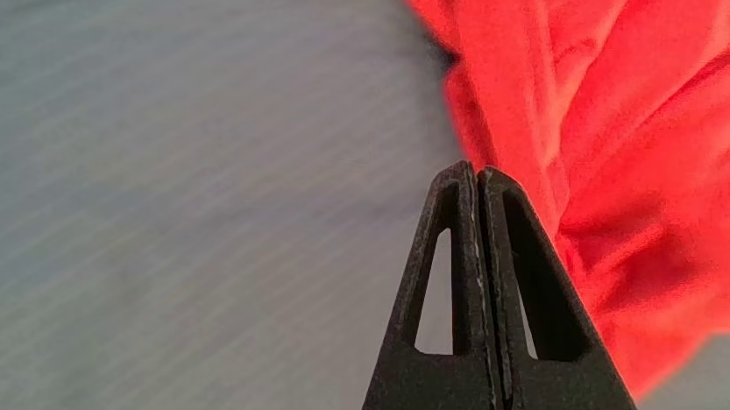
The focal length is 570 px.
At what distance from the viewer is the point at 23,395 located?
0.215 meters

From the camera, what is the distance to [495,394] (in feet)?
0.247

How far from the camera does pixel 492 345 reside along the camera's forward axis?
0.082m

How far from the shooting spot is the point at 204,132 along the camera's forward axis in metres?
0.217

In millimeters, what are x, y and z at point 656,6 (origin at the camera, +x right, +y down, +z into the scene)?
(131, -90, 245)

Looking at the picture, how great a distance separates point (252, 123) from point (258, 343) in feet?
0.290

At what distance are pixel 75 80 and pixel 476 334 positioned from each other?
0.173 m

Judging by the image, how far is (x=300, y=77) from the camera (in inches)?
8.91

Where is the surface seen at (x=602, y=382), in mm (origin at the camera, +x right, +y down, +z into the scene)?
(33, 24, 76)

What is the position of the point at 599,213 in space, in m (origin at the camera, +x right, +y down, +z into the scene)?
(0.111, 0.004, 0.261)

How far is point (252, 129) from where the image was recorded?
22.3 centimetres

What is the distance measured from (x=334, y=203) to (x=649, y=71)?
0.153 m

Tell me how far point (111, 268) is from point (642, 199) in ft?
0.748

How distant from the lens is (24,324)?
0.209 metres

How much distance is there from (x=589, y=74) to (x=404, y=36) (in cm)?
8.6

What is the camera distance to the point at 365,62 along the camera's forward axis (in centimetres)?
23.5

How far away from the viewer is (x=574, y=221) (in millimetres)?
262

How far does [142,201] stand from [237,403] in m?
0.092
